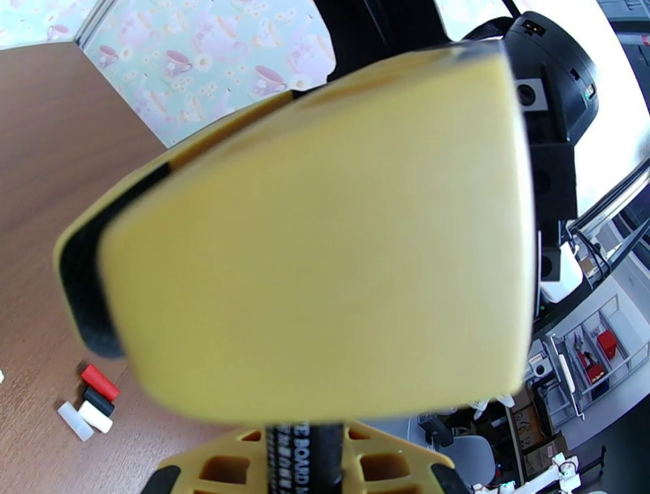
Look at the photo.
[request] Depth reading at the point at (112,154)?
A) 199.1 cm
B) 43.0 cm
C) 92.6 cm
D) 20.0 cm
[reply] B
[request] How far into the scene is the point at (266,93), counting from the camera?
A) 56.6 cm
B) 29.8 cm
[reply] A
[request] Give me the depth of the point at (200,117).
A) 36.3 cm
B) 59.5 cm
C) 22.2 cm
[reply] B
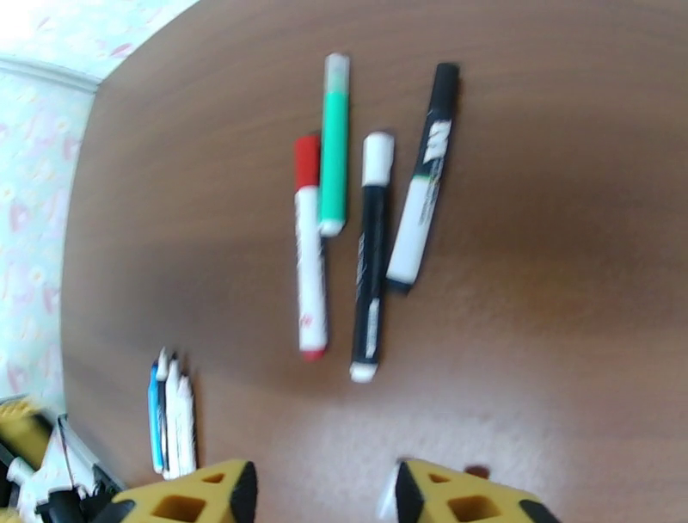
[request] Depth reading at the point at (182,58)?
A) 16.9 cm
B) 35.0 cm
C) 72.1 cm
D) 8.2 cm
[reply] B
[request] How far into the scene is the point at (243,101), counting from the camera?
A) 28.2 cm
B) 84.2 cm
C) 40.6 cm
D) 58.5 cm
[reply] A
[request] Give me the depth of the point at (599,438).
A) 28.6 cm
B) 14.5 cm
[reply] B
